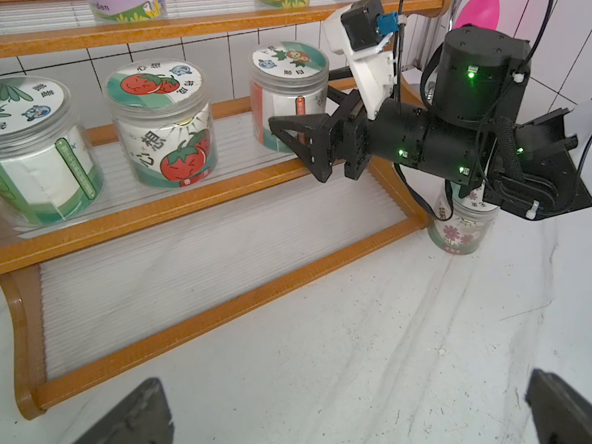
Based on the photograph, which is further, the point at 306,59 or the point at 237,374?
the point at 237,374

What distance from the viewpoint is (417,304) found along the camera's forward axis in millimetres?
461

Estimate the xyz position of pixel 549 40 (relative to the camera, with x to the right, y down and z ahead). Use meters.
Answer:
(0.484, -0.323, 0.616)

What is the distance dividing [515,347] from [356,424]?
21.5 cm

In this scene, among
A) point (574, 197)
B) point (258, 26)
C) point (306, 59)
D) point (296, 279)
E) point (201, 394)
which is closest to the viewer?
point (574, 197)

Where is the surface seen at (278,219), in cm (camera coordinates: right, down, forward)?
(-2.1, -0.5, 53.3)

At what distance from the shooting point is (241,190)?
1.206ft

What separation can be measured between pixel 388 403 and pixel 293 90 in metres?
0.314

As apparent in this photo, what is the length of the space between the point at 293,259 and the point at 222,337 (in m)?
0.123

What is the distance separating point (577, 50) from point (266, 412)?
2.430 feet

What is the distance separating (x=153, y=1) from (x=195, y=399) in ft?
1.118

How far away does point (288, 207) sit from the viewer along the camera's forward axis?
0.549 meters

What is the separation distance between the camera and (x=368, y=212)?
0.549m

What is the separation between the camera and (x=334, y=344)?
0.429 meters

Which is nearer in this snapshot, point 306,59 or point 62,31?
point 62,31

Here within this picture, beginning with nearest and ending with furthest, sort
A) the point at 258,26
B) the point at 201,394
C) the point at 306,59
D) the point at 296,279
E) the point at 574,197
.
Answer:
the point at 574,197 → the point at 258,26 → the point at 306,59 → the point at 201,394 → the point at 296,279

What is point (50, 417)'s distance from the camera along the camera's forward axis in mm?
385

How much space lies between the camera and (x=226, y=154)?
396 millimetres

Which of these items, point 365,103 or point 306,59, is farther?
point 306,59

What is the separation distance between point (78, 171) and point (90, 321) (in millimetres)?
180

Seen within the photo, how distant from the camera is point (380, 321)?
0.446m

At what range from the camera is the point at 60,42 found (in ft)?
0.850

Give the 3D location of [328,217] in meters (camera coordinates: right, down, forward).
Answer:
(0.051, -0.007, 0.538)
